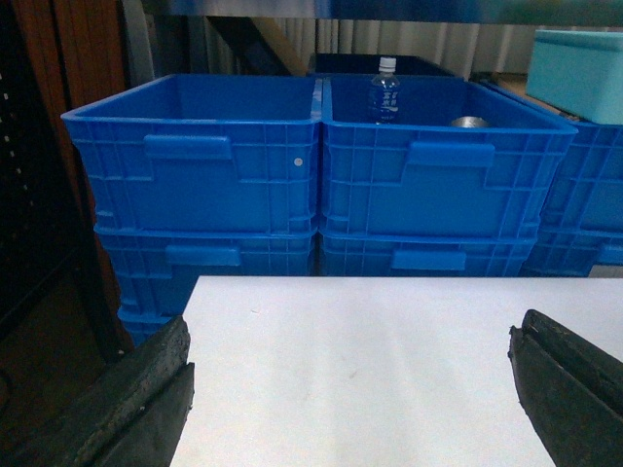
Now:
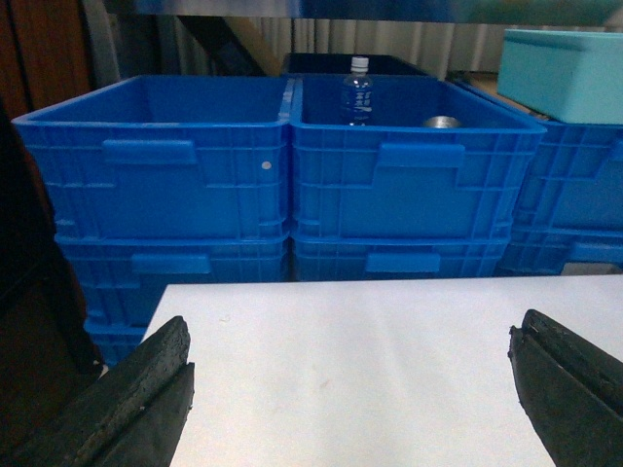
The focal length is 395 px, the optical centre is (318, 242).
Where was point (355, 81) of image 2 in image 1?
[383, 81]
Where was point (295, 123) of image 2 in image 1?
[327, 121]
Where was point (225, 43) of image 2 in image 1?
[252, 43]
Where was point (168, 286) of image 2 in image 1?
[200, 277]
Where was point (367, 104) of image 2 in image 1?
[394, 104]
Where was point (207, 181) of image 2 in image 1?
[241, 176]
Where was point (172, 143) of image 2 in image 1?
[210, 139]
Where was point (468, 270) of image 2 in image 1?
[493, 270]
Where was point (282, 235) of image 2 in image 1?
[311, 231]
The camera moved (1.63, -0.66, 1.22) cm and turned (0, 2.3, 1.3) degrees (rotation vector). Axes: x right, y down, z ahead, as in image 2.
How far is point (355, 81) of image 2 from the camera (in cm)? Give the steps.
Match in image 1: (383, 81)
Lens distortion: small
Without the rotation = (383, 81) rotated by (0, -2.3, -1.3) degrees = (363, 81)
Shift in x = 363 - 355 = 8 px, too small to triangulate
Depth by eye ≈ 75.8 cm
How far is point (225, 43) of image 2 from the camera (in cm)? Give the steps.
Match in image 1: (252, 43)
Lens distortion: small
Without the rotation = (252, 43) rotated by (0, -2.3, -1.3) degrees = (231, 43)
Shift in x = 231 - 225 = 6 px, too small to triangulate
Depth by eye ≈ 120.0 cm
